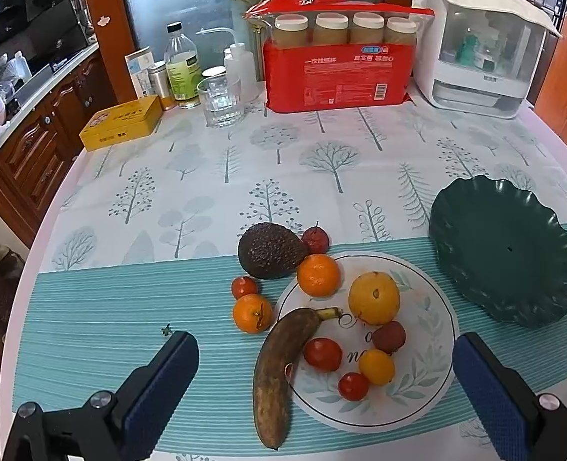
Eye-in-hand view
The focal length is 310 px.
Prompt: Compute the depth of the dark avocado at 269,252 in camera coordinates. [centimeters]
Response: 30.9 cm

Prompt: Find the depth of the large yellow-orange citrus at 374,298. [centimeters]
Response: 27.2 cm

Prompt: In this picture, how far from the camera is the spot at pixel 380,301? [centimeters]
Response: 27.0 cm

Prompt: distance from camera to the dark red plum-like fruit at 388,336? [centimeters]
Response: 26.6 cm

Prompt: Need depth of the white lidded appliance at 479,43 from the camera. [centimeters]
Response: 43.7 cm

Prompt: Estimate depth: the white plate at 429,389. [centimeters]
Response: 25.0 cm

